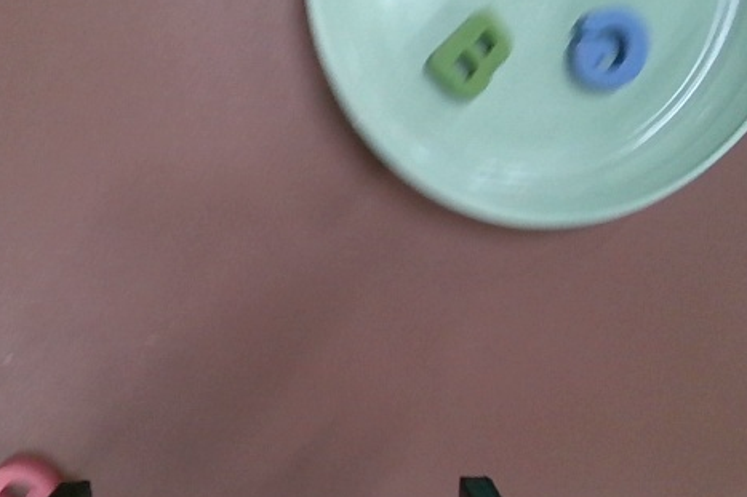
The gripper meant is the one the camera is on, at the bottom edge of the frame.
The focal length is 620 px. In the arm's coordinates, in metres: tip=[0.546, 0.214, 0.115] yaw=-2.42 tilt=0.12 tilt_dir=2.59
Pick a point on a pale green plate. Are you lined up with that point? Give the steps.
Pale green plate: at (522, 184)
Spot straight below the gripper: (280, 336)
Offset right in the image ≈ 0.102 m
Offset up in the image ≈ 0.067 m
Image right, in the arm's axes = (cos(yaw), sin(yaw)) = (cos(-2.42), sin(-2.42)) = (-0.751, -0.661)
Image up, in the arm's axes = (-sin(yaw), cos(yaw)) = (0.661, -0.751)
Move = offset right * image right + offset up * image up = 0.102 * (-0.751, -0.661) + 0.067 * (0.661, -0.751) = (-0.032, -0.118) m
Goal = tip + move = (0.546, 0.214) + (-0.032, -0.118) = (0.514, 0.096) m
Length of the move = sqrt((-0.032)^2 + (-0.118)^2) = 0.122 m
Lined up (within 0.02 m)? 0.122 >= 0.02, so no
